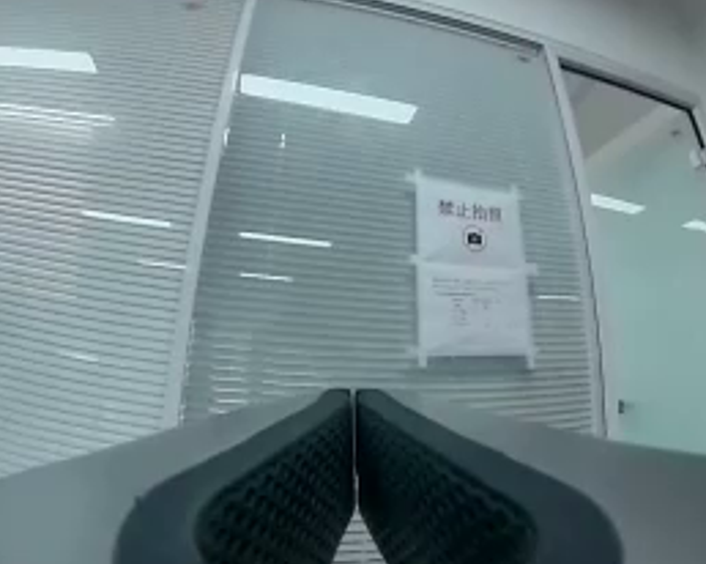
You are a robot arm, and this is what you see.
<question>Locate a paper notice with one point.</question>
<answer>x=472, y=280</answer>
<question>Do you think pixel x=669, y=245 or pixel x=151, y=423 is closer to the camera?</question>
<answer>Pixel x=151, y=423</answer>
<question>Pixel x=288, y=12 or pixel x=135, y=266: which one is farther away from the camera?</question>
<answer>Pixel x=288, y=12</answer>
